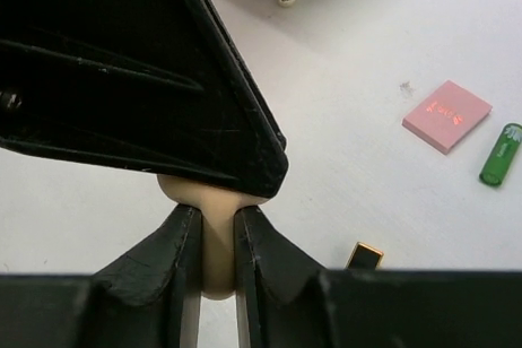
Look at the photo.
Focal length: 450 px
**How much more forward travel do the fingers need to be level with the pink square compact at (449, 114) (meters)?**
For the fingertips to be even with the pink square compact at (449, 114), the arm must advance 0.23 m.

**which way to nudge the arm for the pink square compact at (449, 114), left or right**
For alignment with the pink square compact at (449, 114), the direction of travel is right.

